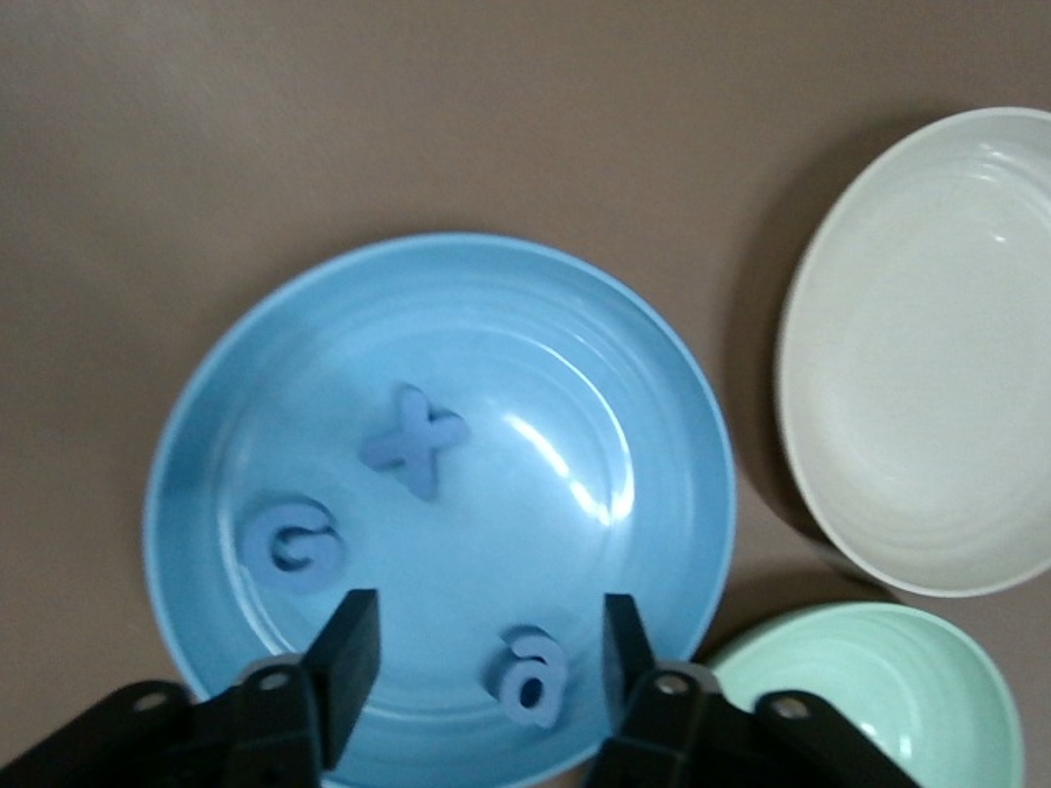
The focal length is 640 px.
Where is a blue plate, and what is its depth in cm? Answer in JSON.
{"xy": [454, 422], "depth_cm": 21.9}
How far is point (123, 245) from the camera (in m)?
0.201
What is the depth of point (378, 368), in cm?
21.7
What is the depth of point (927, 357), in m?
0.271
